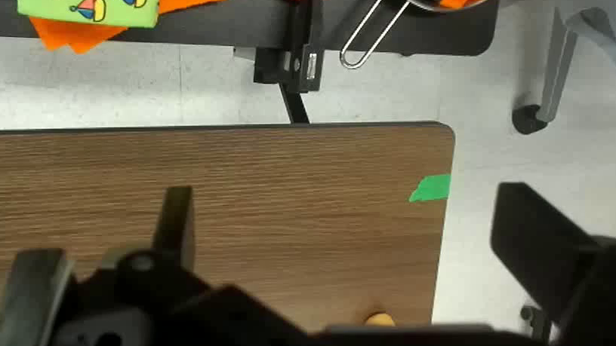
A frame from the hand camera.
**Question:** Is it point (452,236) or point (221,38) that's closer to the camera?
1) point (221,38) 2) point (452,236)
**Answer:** 1)

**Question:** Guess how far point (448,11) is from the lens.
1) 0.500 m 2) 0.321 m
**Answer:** 1)

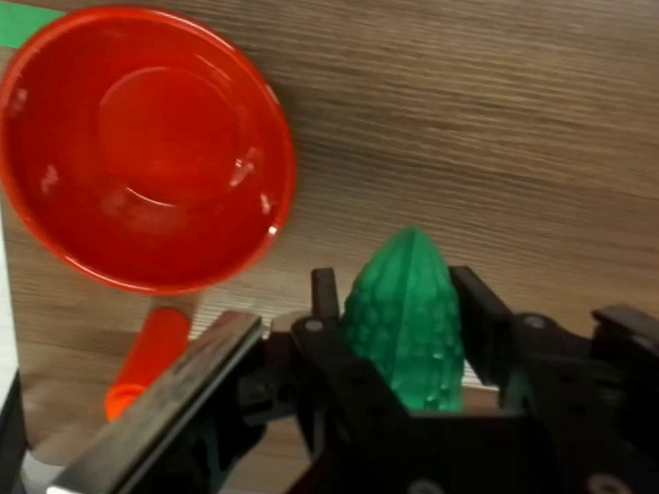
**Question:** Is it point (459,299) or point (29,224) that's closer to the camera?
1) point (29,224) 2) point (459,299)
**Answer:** 2)

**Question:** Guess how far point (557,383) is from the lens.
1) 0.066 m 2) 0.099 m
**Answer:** 2)

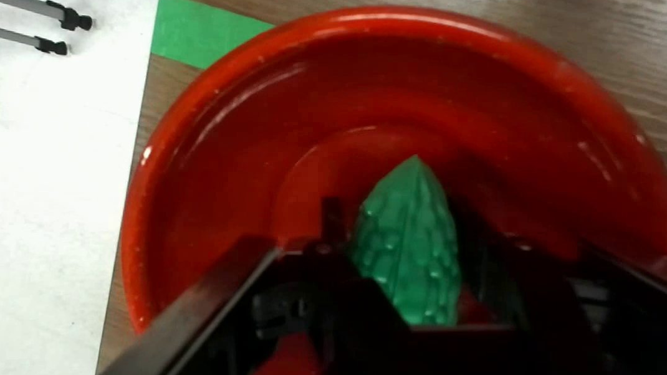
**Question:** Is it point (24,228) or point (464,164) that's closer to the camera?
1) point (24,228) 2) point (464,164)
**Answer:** 2)

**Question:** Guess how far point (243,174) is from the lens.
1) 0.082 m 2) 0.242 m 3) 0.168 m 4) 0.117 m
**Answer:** 3)

